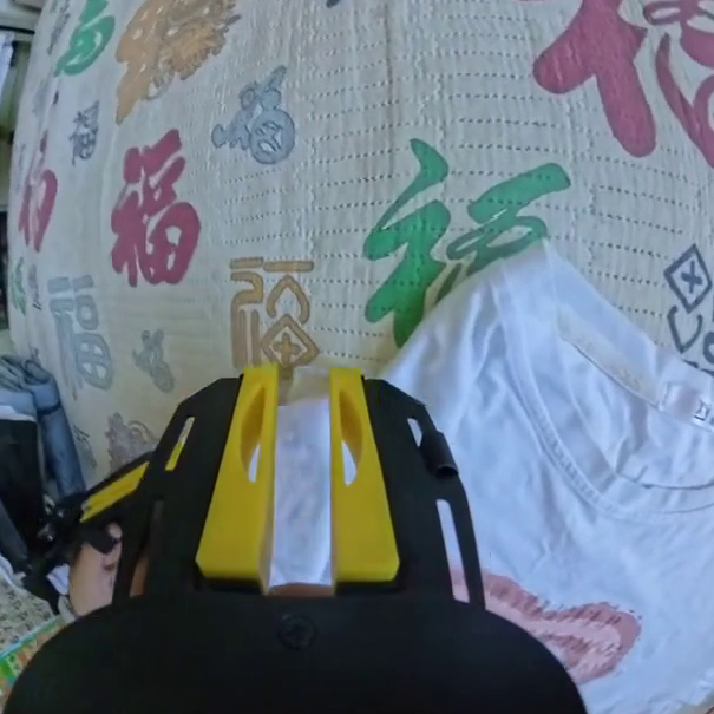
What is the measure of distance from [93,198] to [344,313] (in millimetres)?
284

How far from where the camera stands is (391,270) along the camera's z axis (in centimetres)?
16.4

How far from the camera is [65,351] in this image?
0.316 meters

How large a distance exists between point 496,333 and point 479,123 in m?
0.097

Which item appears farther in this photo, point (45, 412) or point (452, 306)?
point (45, 412)

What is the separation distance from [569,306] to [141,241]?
290 millimetres

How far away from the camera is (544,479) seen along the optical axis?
0.152 meters

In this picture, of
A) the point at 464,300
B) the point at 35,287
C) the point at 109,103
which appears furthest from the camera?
the point at 35,287

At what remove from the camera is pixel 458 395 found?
14.7 centimetres

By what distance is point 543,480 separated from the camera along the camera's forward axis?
0.500 feet

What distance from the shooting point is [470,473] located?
0.161m

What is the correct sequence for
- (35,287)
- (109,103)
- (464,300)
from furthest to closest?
(35,287), (109,103), (464,300)

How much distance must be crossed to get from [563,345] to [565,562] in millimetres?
128

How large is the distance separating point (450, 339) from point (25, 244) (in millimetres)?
577

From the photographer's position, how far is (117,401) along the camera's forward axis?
0.288m

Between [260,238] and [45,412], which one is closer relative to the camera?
[260,238]

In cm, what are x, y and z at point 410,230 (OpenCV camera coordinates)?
(2.7, -6.0, 15.5)

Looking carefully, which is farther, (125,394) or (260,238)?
(125,394)

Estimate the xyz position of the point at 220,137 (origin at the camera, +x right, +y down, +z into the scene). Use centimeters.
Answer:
(-8.3, -14.6, 17.9)

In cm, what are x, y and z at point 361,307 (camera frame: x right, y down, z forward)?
(0.3, -2.6, 17.3)

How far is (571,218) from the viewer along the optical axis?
0.127 meters

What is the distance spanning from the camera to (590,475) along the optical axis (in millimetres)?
143

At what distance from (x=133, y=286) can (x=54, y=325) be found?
21.5cm
